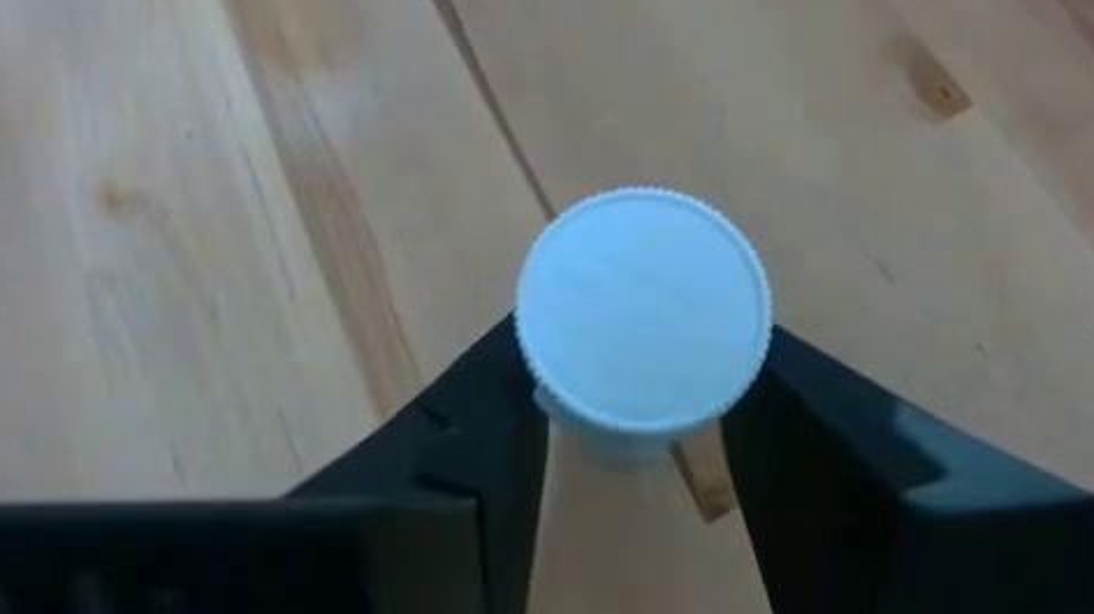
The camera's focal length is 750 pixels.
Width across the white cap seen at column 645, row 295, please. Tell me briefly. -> About 2.6 centimeters.
